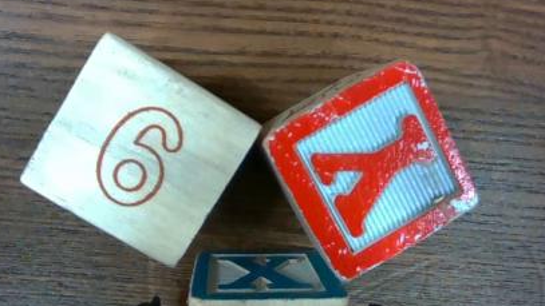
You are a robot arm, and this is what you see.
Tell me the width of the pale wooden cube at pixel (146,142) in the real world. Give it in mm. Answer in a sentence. The estimated width of the pale wooden cube at pixel (146,142) is 30 millimetres.
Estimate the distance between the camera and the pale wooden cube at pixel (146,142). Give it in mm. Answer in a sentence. The camera is separated from the pale wooden cube at pixel (146,142) by 73 millimetres.
